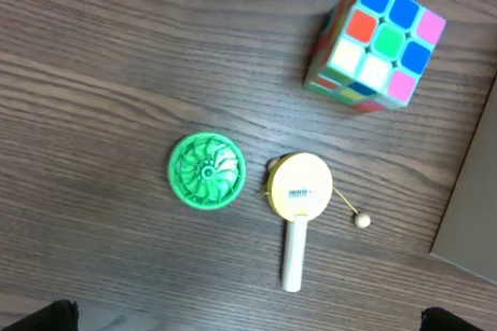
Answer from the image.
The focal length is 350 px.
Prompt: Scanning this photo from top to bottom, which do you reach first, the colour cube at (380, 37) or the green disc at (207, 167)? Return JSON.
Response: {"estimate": "the colour cube"}

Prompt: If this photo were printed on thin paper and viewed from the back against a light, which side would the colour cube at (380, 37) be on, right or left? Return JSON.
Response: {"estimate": "left"}

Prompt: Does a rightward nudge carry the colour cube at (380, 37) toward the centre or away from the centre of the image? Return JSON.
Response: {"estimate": "away from the centre"}

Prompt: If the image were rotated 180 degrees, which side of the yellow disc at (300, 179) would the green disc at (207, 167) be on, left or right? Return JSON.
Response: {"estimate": "right"}

